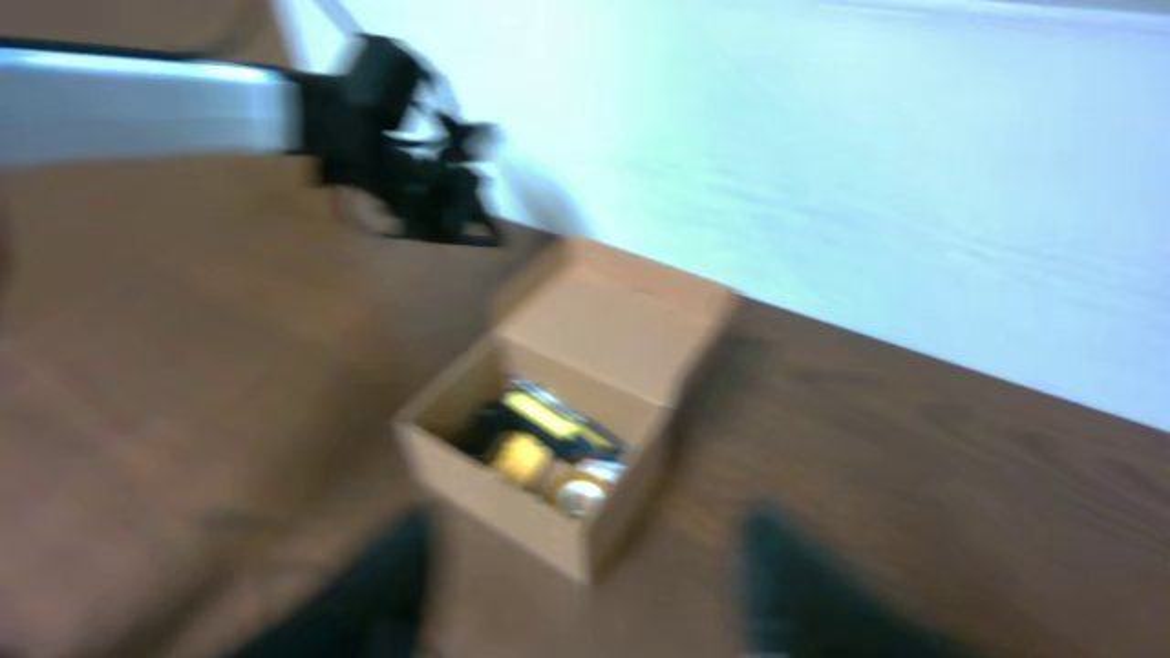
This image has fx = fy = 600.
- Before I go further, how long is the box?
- Around 29.7 centimeters.
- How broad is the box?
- Around 20.1 centimeters.
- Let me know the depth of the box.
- Around 58.7 centimeters.
